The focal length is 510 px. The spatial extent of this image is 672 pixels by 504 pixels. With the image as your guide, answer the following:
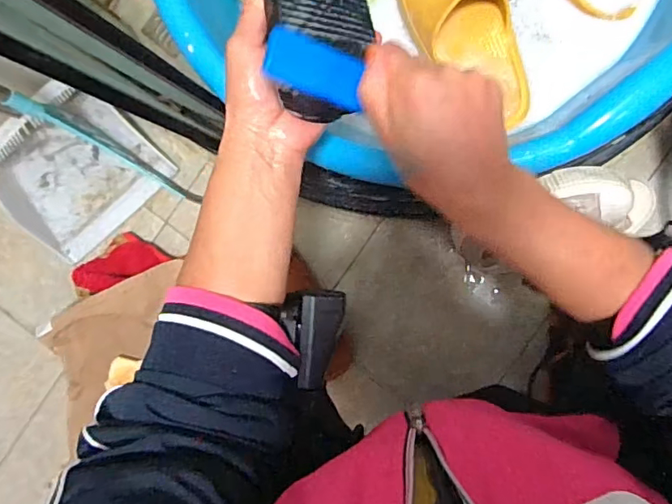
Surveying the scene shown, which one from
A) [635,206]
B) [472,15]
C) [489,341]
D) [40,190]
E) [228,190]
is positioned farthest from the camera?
[40,190]

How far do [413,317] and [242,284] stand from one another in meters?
0.528

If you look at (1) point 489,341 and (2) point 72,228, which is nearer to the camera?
(1) point 489,341

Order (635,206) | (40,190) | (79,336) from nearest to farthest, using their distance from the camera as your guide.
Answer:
1. (635,206)
2. (79,336)
3. (40,190)

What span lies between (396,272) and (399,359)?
14.2cm

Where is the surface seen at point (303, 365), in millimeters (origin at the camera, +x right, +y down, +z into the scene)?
(-21, 80, 367)

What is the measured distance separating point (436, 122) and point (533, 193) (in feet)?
0.239

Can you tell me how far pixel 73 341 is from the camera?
87.8cm

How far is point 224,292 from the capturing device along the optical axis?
0.346 meters

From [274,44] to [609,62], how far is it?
39.6 cm

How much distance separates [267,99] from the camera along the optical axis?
1.179ft

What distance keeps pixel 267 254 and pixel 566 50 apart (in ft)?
1.319

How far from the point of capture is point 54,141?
3.213 feet

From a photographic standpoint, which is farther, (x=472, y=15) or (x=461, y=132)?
(x=472, y=15)

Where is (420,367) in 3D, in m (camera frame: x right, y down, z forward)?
(0.139, 0.188, 0.826)

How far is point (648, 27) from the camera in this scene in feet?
1.674

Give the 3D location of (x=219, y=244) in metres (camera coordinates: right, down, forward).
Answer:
(-0.076, -0.005, 0.350)

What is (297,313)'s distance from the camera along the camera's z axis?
0.368 meters

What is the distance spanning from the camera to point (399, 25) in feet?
1.843

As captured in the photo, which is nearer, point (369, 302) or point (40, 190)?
point (369, 302)

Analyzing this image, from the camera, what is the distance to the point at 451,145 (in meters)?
0.296

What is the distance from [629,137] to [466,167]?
55.0 cm

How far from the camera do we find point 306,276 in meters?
0.843
